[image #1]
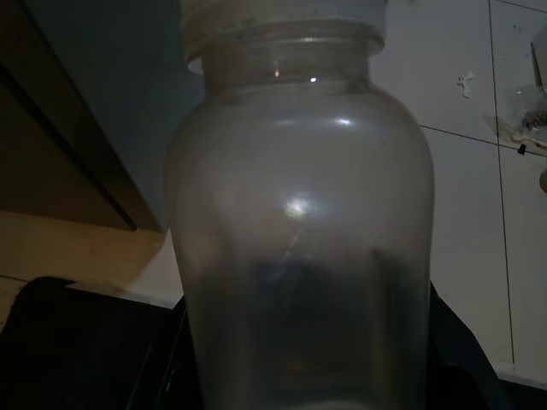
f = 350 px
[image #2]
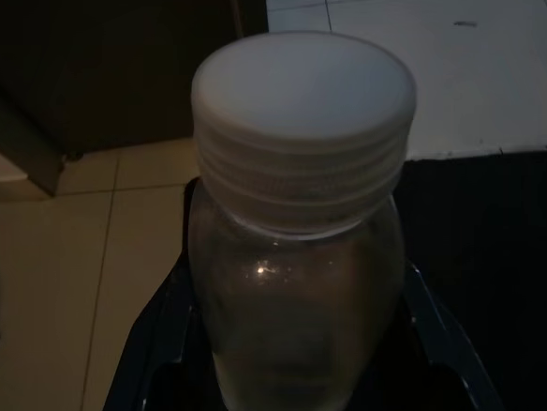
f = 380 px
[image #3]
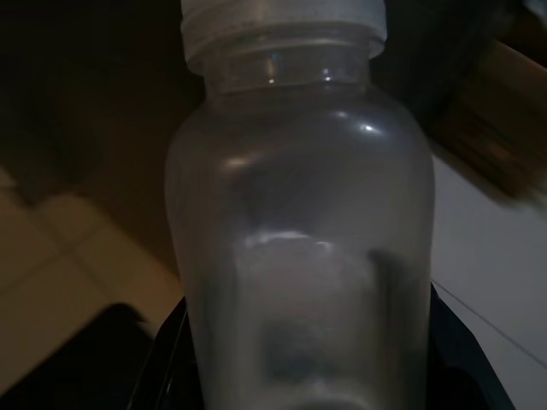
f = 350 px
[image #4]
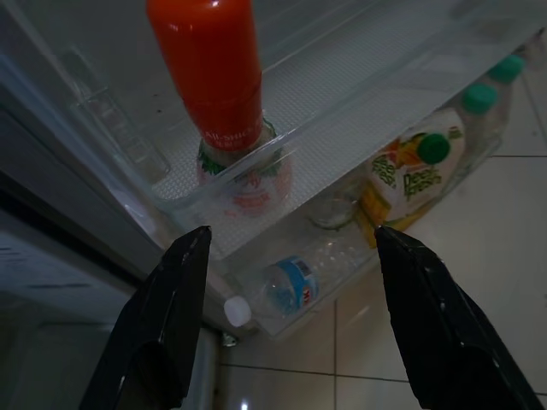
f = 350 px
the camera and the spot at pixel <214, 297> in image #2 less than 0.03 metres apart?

No

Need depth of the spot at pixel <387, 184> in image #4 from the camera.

It's about 0.344 metres away.

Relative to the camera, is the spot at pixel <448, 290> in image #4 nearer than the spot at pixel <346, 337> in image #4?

Yes

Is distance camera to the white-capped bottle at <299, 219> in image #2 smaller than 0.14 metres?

Yes

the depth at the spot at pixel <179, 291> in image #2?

Approximately 0.073 metres.

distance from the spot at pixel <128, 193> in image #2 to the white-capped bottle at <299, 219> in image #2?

Roughly 0.903 metres in a straight line.

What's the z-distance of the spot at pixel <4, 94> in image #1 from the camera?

Somewhere near 0.266 metres.

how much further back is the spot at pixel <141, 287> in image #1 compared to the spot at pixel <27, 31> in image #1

By about 0.434 metres.

